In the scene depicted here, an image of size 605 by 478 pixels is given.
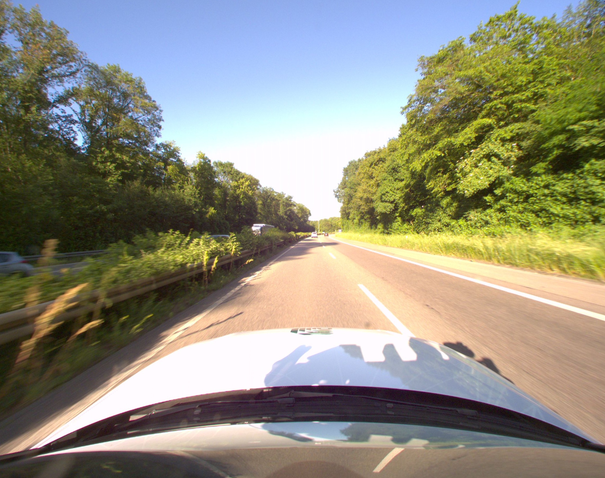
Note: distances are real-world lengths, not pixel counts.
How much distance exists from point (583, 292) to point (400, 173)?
84.8 ft

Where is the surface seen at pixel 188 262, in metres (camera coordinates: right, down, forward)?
(-3.19, 0.64, 7.19)

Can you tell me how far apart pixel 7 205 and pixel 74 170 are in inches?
421

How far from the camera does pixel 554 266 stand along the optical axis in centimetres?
845

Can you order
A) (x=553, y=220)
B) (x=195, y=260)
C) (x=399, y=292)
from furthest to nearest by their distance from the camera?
(x=553, y=220) > (x=195, y=260) > (x=399, y=292)

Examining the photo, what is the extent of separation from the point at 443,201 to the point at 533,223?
29.5ft

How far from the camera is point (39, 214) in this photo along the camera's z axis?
18643mm

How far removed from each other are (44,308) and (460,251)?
52.5 ft

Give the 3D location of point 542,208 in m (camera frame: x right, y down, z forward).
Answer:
(12.77, -1.63, 13.22)

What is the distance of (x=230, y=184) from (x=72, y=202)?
47.5 meters

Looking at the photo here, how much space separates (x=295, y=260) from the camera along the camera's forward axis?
1453cm

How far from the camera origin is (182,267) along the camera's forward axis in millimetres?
6152

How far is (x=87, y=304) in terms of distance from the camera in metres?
3.51

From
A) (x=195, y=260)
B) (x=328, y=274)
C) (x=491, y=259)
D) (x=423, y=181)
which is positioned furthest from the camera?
(x=423, y=181)

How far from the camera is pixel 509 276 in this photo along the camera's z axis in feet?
26.9

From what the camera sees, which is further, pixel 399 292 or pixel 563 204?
pixel 563 204

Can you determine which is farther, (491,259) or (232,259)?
(491,259)

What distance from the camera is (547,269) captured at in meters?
8.60

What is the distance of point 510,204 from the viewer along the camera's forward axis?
595 inches

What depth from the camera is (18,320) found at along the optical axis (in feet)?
9.34

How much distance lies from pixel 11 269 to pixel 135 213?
2157cm

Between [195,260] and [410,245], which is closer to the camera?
[195,260]

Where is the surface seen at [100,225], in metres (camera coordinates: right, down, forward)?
(-19.33, -1.32, 24.69)
